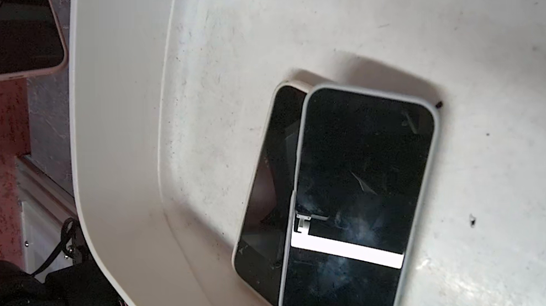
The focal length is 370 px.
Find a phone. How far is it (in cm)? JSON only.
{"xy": [368, 133], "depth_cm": 20.3}
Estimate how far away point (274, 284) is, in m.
0.27
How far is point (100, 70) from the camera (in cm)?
27.0
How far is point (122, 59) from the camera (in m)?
0.28
